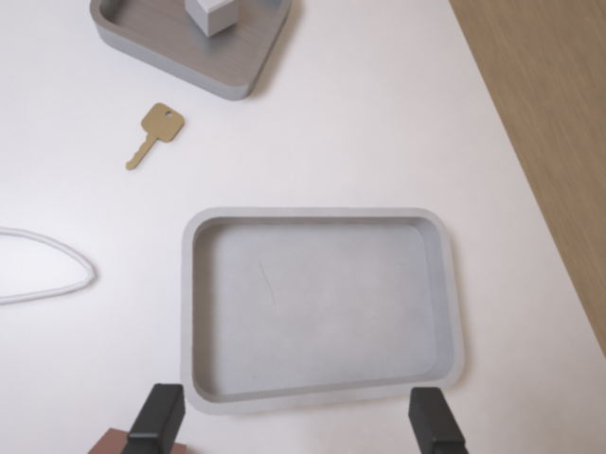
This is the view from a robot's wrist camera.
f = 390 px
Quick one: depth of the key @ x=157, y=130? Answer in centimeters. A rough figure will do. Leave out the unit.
24

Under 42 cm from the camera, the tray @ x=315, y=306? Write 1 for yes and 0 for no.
1

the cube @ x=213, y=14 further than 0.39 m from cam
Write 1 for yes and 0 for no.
0

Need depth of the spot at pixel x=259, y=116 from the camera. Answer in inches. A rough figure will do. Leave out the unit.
10

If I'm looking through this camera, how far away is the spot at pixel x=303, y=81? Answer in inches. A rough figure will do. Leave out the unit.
11

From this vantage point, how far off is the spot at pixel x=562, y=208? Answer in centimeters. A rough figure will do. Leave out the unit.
110

